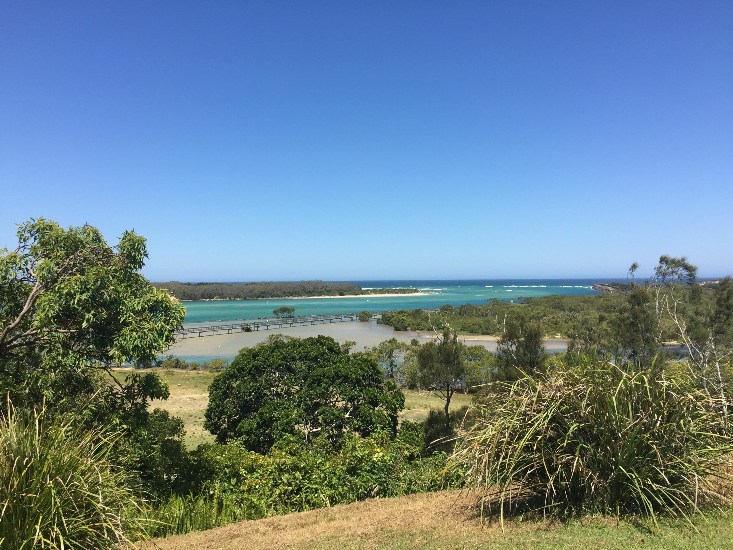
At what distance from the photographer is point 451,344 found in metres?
13.2

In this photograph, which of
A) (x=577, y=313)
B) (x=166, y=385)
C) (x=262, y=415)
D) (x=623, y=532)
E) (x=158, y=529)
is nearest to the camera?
(x=623, y=532)

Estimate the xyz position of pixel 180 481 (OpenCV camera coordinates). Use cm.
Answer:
(-353, 394, 823)

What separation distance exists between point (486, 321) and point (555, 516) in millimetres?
45414

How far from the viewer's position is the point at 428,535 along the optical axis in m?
4.21

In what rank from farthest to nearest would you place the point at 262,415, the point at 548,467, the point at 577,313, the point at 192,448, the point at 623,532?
the point at 577,313
the point at 192,448
the point at 262,415
the point at 548,467
the point at 623,532

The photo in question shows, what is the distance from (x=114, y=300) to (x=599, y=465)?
6288 mm

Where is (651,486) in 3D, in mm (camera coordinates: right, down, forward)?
(2618, 1946, 3972)

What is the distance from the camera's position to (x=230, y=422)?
10636 mm

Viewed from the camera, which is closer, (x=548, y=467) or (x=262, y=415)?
(x=548, y=467)

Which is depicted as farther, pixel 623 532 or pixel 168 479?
pixel 168 479

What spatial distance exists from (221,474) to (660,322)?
1236cm

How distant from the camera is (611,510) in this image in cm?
395

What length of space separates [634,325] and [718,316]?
202 centimetres

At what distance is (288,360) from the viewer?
11.3m

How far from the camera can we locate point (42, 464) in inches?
130

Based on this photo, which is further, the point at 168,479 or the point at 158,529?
the point at 168,479

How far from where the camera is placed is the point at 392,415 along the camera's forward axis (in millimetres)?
10829

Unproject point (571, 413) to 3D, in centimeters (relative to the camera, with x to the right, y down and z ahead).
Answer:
(200, 136, 422)

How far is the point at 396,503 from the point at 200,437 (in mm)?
11079

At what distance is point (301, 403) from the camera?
10.4 meters

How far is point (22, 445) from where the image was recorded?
3290 millimetres

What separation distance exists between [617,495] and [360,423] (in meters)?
6.87
